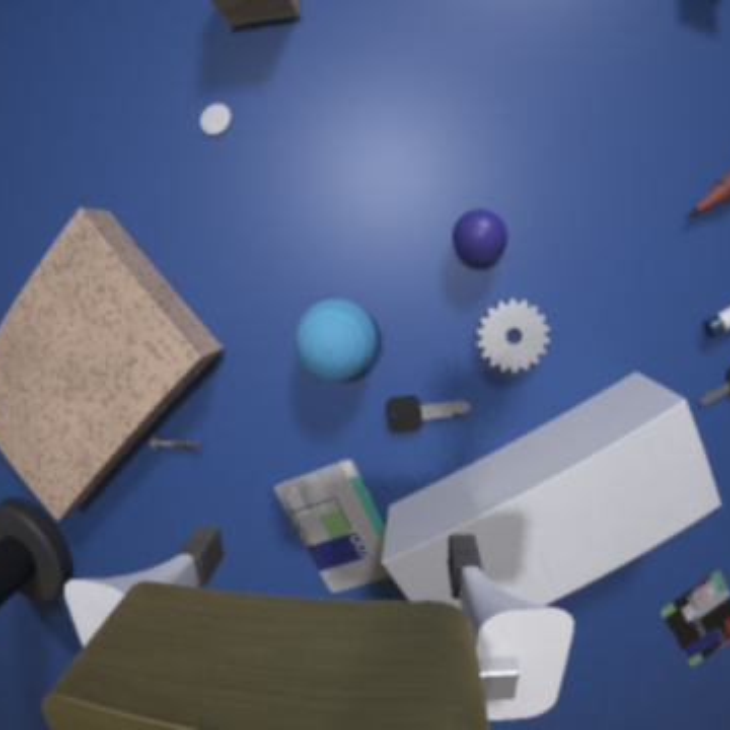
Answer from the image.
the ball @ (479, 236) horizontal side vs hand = right
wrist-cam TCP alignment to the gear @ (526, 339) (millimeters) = 91 right; 57 up
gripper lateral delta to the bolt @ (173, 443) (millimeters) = 120 left
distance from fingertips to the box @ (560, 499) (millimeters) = 117
